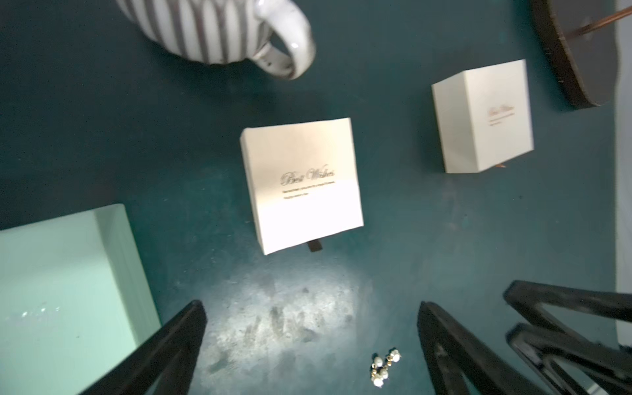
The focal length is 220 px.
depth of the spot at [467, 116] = 208 mm
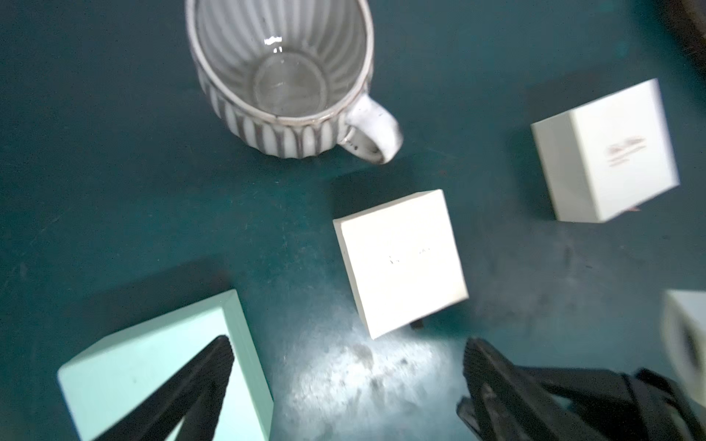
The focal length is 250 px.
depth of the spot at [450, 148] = 213 mm
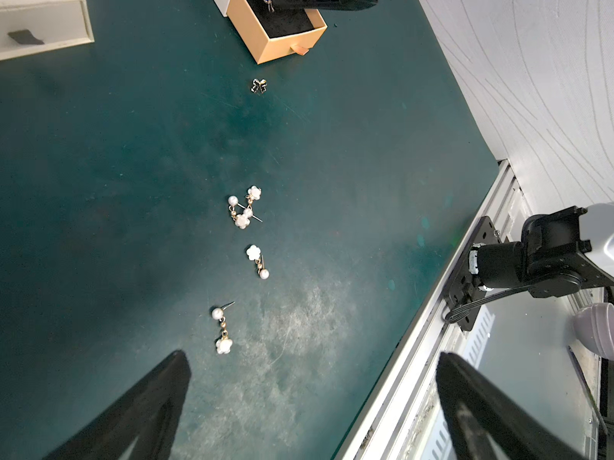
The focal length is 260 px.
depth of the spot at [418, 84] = 418 mm
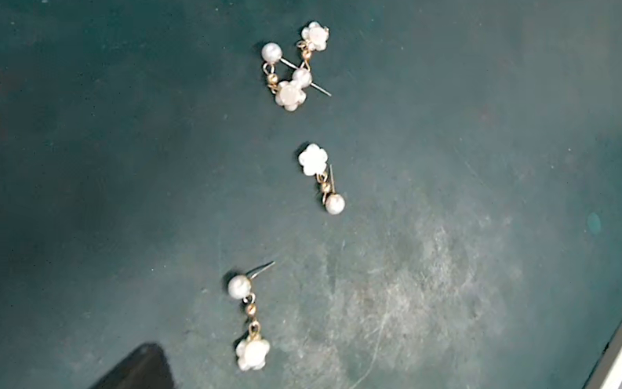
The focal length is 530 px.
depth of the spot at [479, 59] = 261 mm
